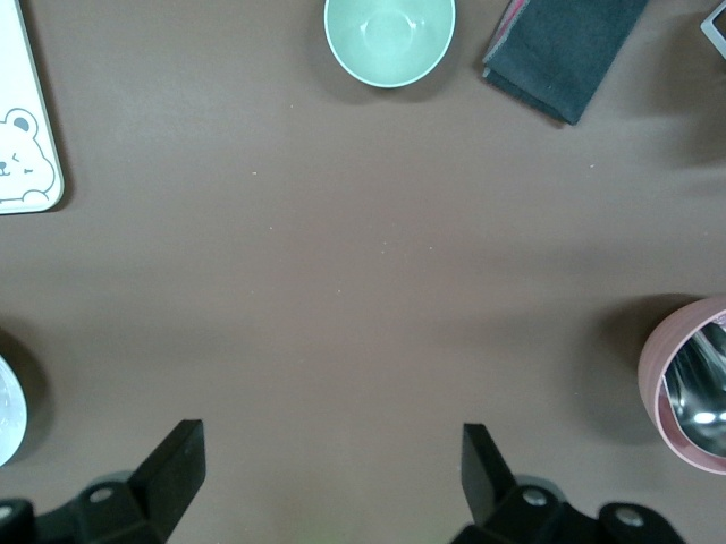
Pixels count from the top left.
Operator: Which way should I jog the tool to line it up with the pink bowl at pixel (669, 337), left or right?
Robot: Right
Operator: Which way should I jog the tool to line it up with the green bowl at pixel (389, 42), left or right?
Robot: Right
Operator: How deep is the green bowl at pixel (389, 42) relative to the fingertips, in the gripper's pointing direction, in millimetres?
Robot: 311 millimetres
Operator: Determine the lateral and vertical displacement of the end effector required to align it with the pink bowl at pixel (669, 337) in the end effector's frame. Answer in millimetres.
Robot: Right: 324 millimetres, down: 37 millimetres
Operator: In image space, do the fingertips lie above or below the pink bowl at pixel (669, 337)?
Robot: Below
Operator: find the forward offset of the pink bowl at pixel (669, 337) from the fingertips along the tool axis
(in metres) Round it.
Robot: 0.28 metres
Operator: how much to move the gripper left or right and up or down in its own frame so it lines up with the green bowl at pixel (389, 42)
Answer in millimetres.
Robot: Right: 38 millimetres, up: 261 millimetres
